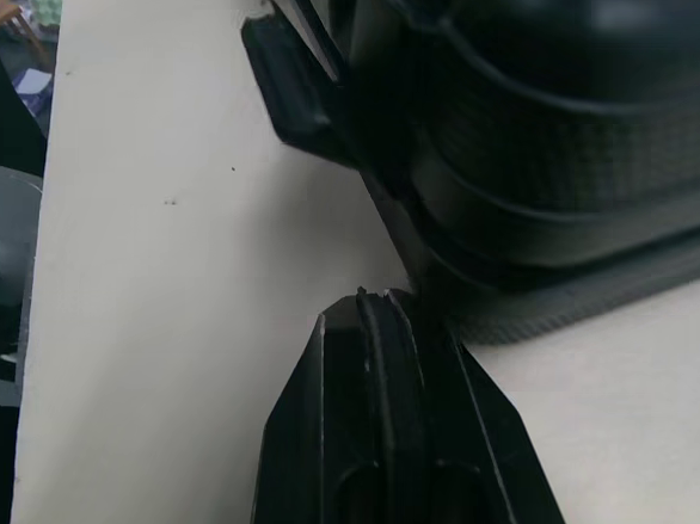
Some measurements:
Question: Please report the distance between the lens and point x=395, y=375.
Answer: 6.4 cm.

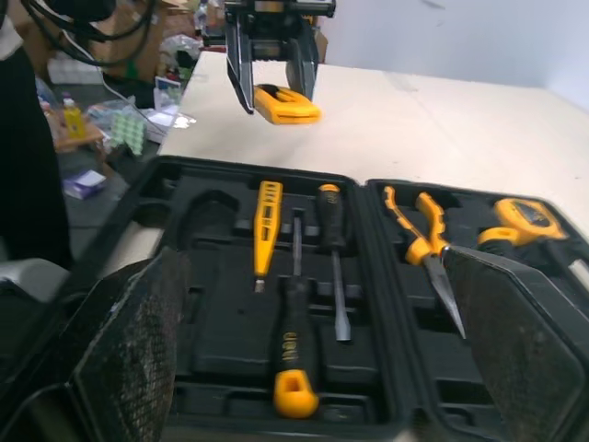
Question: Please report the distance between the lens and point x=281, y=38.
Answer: 26.5 cm.

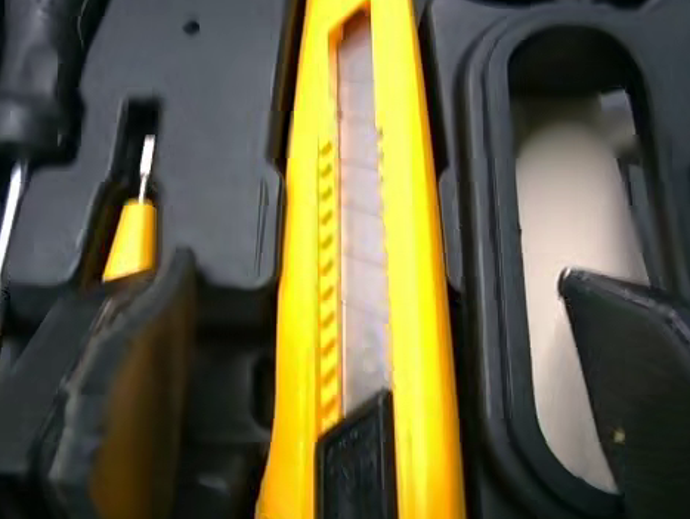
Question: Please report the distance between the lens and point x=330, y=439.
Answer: 9.3 cm.

